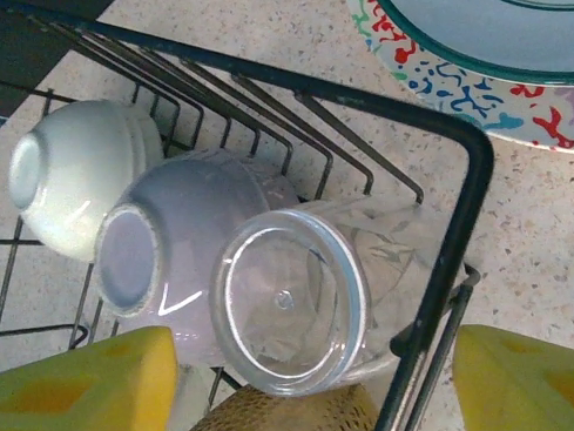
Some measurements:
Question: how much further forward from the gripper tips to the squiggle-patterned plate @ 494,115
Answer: 4 in

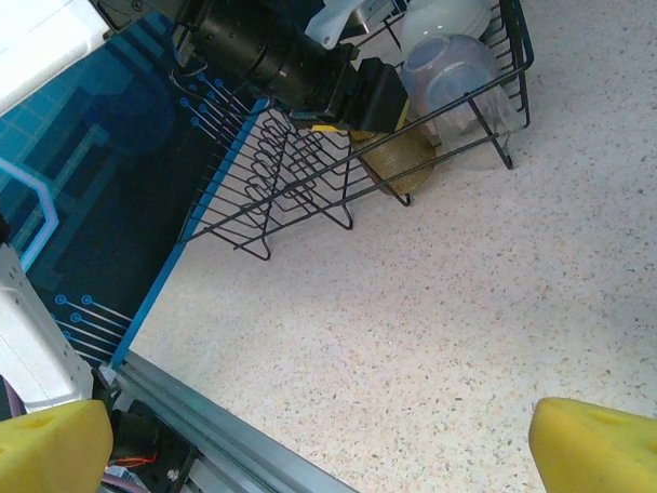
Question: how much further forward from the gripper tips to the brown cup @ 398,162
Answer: 14 in

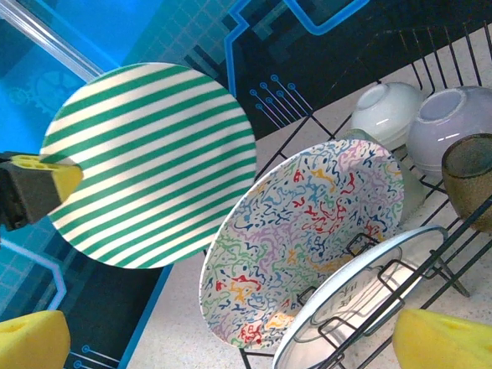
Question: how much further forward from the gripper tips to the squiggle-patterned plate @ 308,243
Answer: 8 in

